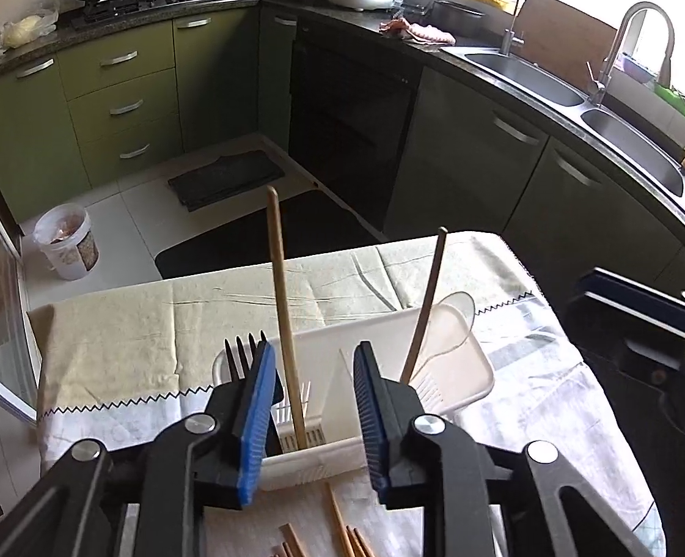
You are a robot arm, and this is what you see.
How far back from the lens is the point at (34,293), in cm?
It's roughly 109.4 cm from the lens.
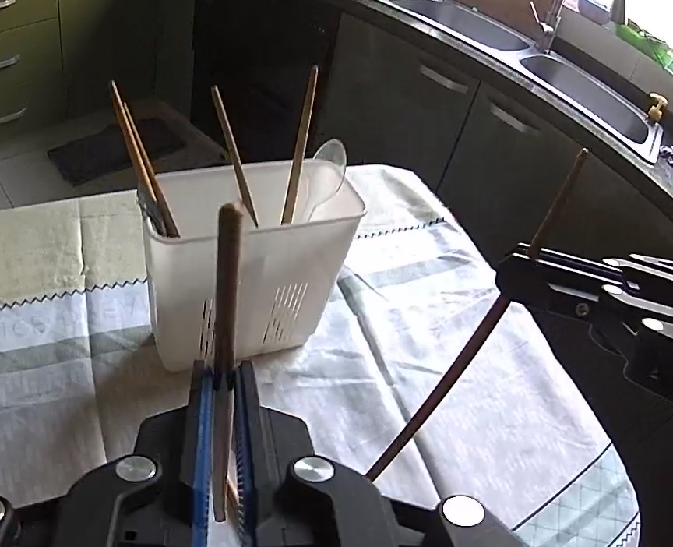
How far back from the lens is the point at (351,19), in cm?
It's roughly 106.3 cm from the lens.
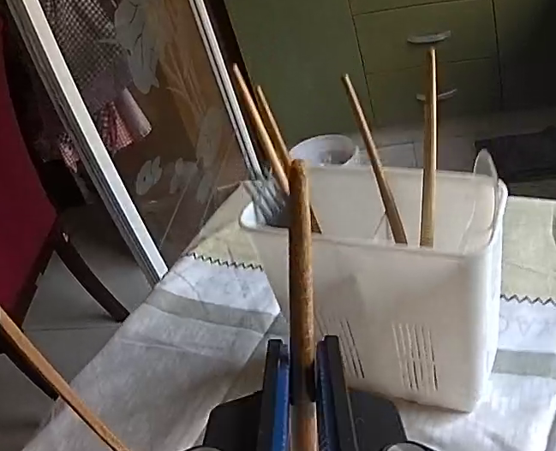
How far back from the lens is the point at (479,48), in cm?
It's roughly 162.3 cm from the lens.
